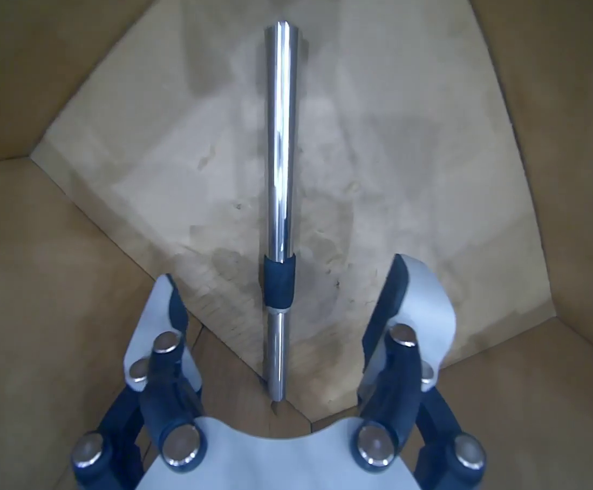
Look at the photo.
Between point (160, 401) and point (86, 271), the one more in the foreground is point (160, 401).
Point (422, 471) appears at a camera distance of 6.9 centimetres.
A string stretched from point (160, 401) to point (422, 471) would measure 7.5 centimetres.
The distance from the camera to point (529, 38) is 10.0 centimetres.
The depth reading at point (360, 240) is 16.0 centimetres.
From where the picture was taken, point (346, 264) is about 16.7 centimetres away.
